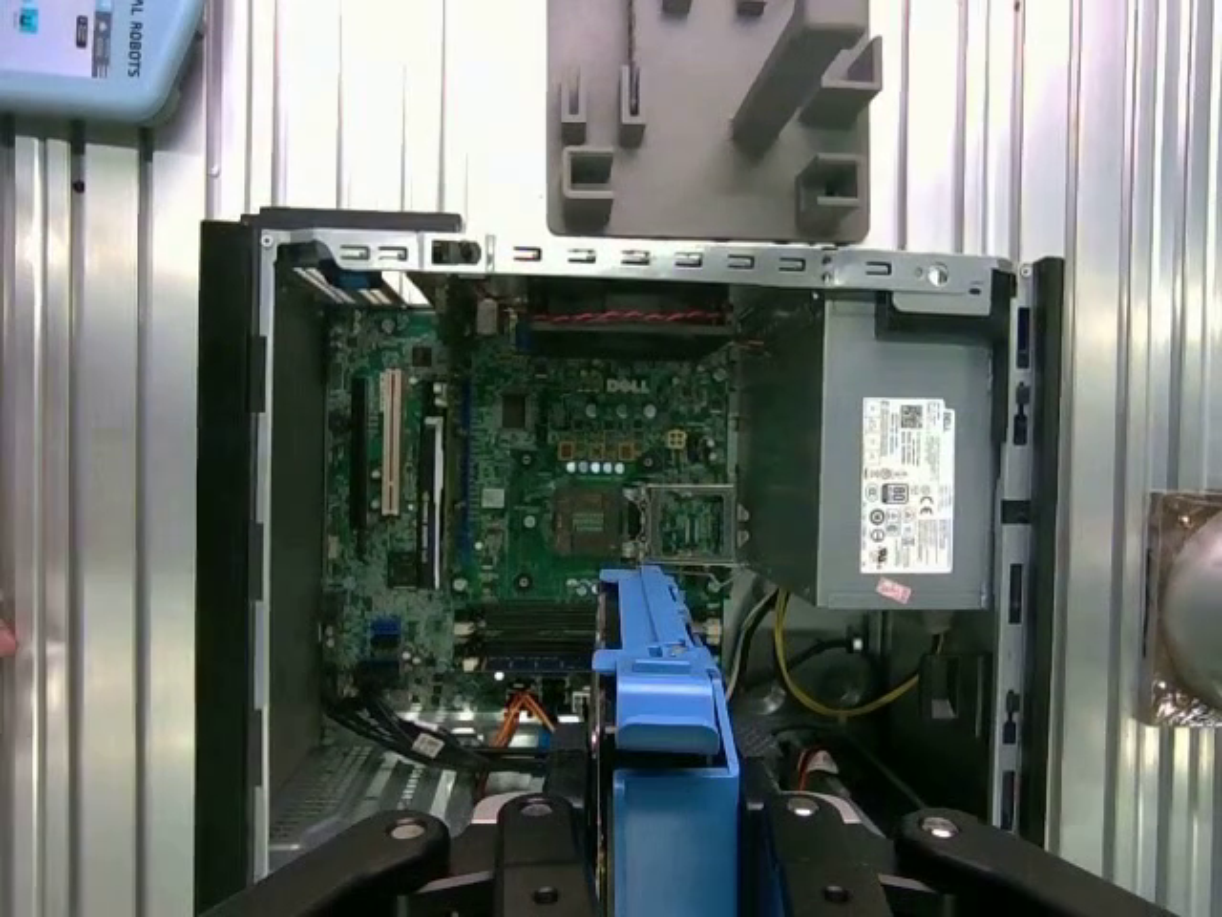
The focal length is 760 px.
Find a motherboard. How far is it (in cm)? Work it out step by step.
Pixel: (499, 469)
Edges: (327, 503), (734, 503)
Apparent size = 734 - 327 = 407 px
Actual size ≈ 24.5 cm
Distance = focal length × actual size / apparent size = 760 × 24.5 / 407 = 45.7 cm
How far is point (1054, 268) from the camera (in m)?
0.324
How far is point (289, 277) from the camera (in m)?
0.333
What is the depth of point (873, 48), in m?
0.449
